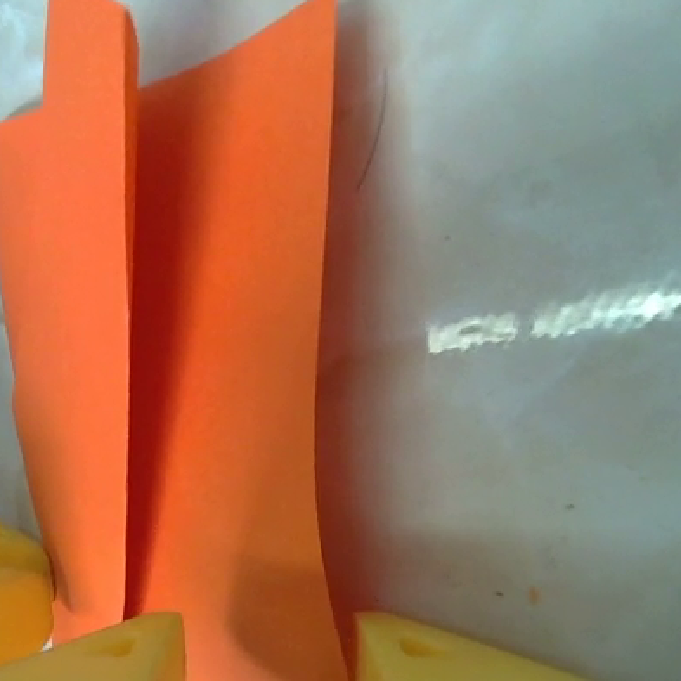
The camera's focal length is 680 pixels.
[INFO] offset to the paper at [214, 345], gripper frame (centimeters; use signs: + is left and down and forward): +0.8, -3.5, +2.3
